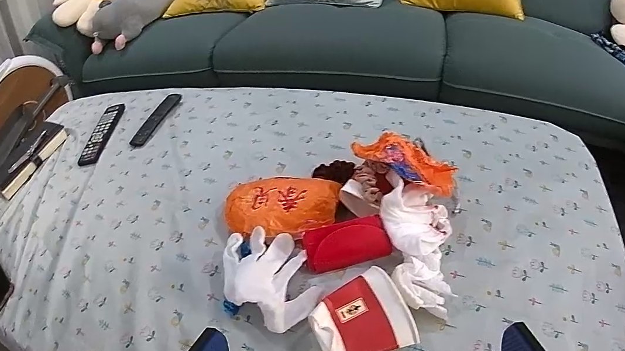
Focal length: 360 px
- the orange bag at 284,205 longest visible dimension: 13.7 cm
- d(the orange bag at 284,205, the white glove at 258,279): 9.9 cm
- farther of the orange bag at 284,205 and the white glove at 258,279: The orange bag
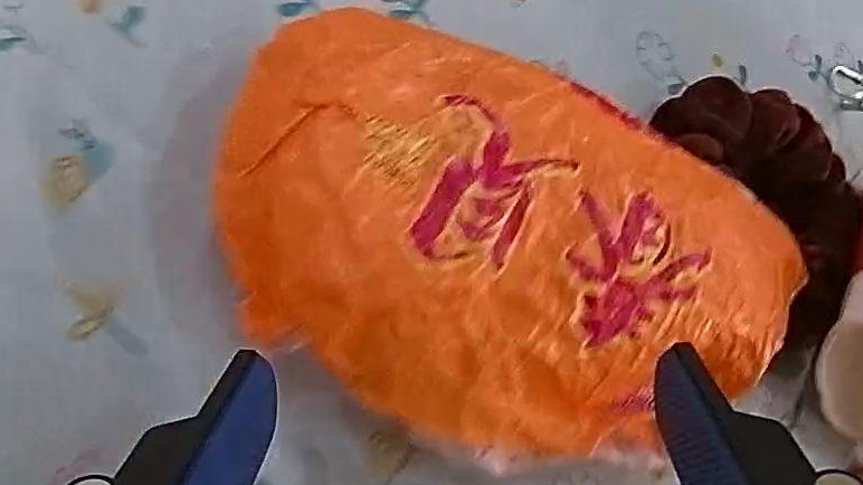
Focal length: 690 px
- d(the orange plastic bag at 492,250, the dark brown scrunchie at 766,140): 10.2 cm
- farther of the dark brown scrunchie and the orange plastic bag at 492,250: The dark brown scrunchie
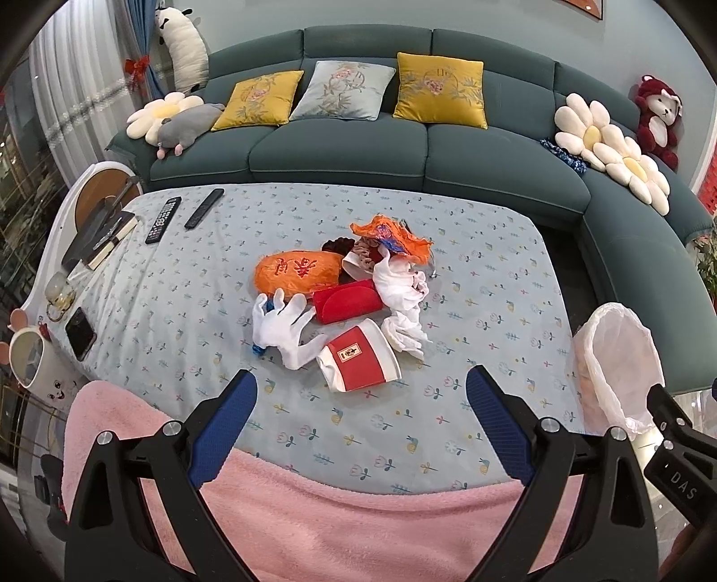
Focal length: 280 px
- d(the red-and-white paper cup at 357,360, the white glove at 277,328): 11.3 cm
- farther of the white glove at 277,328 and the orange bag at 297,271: The orange bag
